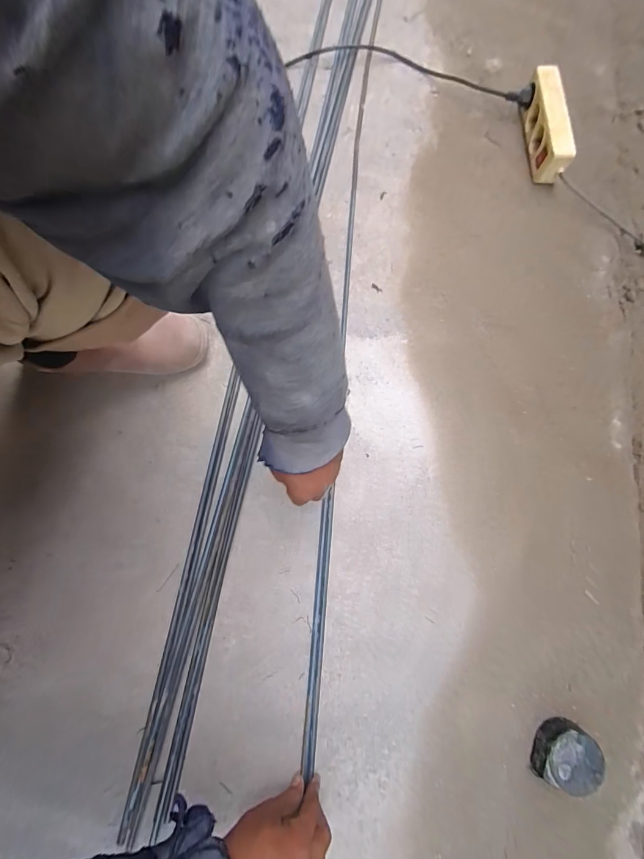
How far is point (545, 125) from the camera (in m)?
0.574
